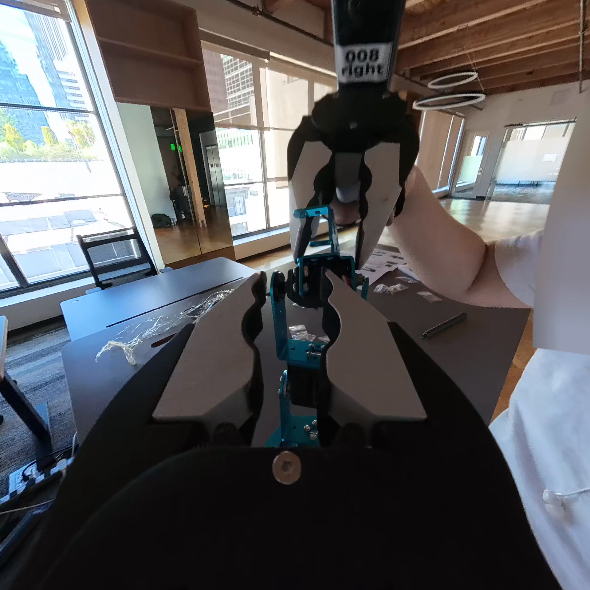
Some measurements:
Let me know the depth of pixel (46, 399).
Around 1.76 metres.
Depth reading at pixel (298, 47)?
Around 3.60 metres.
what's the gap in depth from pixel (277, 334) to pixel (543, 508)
Around 0.05 metres.
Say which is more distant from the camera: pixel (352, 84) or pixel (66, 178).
Pixel (66, 178).
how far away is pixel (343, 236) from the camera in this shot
Around 3.53 metres.
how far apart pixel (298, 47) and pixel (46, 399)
Around 5.05 metres.
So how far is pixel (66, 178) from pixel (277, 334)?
Around 3.65 metres.
